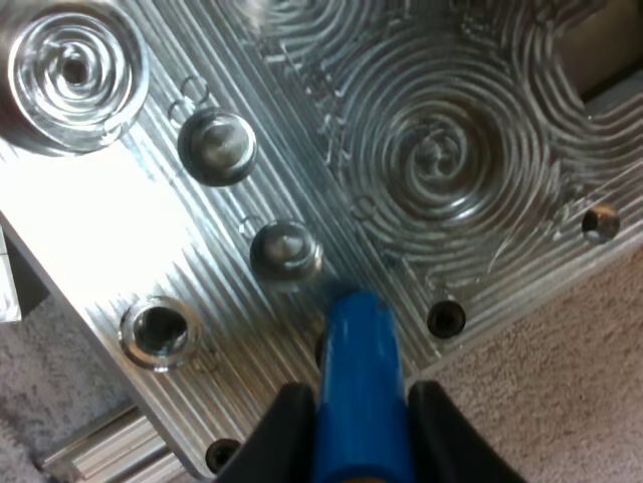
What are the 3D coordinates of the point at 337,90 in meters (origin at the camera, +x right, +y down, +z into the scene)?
(0.002, -0.038, 0.146)

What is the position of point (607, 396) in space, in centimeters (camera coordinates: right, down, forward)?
(10.7, 5.6, 23.7)

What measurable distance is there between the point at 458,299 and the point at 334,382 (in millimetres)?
64

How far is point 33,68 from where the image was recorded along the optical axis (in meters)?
0.141

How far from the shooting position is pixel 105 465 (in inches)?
7.64

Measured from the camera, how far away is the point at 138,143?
0.143 meters

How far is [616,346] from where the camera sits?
233 millimetres

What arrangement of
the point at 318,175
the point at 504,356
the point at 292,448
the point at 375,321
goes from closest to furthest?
the point at 292,448 < the point at 375,321 < the point at 318,175 < the point at 504,356

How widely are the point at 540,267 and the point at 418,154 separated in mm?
45

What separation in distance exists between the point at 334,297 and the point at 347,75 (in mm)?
54

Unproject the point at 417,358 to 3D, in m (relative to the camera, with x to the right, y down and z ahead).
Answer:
(0.023, 0.028, 0.162)

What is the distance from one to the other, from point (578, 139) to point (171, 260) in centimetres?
10.6

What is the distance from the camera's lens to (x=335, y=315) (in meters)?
0.144

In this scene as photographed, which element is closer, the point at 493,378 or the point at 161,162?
the point at 161,162

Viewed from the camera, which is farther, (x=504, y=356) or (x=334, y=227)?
(x=504, y=356)

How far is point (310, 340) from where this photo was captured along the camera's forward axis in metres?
0.157

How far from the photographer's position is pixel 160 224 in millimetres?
147

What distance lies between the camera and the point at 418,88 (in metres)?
0.148

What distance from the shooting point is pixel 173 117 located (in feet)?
0.468

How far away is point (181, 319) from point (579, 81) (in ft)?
0.379

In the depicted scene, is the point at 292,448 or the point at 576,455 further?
the point at 576,455

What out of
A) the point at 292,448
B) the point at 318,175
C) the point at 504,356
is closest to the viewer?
the point at 292,448

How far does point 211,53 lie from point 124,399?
0.129 meters
